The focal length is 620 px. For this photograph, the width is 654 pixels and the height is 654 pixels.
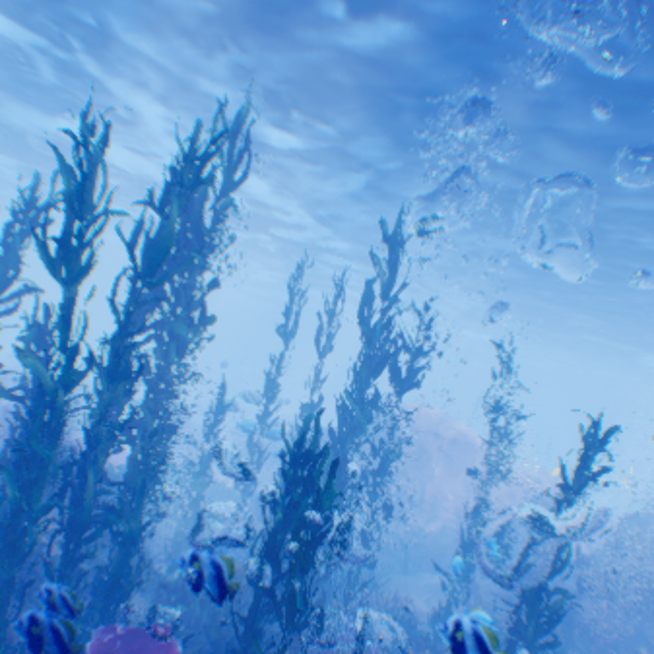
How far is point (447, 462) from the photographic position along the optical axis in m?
23.6

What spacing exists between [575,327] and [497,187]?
838 inches

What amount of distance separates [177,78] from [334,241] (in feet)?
51.6

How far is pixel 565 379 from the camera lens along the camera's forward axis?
6985 centimetres

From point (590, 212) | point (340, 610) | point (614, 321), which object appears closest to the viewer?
point (340, 610)

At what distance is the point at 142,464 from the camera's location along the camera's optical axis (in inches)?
343

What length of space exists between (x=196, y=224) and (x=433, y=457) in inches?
655

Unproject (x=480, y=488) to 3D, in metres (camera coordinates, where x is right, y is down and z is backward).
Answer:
(3.19, 3.38, -12.40)

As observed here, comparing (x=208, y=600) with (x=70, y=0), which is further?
(x=70, y=0)

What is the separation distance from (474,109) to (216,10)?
20.3 ft

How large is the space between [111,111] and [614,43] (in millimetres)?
17463

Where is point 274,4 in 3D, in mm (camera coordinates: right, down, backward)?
(-1028, -6399, -13890)

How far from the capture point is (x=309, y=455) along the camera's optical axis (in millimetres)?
7462

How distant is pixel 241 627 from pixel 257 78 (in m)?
13.6

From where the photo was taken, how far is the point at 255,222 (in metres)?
34.7

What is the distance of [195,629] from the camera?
34.0 ft

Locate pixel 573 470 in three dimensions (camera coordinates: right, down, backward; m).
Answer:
(3.70, 2.18, -8.95)

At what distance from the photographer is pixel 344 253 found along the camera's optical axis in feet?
118

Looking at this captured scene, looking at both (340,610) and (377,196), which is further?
(377,196)

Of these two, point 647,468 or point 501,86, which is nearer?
point 501,86

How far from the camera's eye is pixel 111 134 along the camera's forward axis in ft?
86.6

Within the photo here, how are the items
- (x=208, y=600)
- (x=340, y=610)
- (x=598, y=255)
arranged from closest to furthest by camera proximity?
(x=208, y=600) < (x=340, y=610) < (x=598, y=255)

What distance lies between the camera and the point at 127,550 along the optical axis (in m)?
8.65
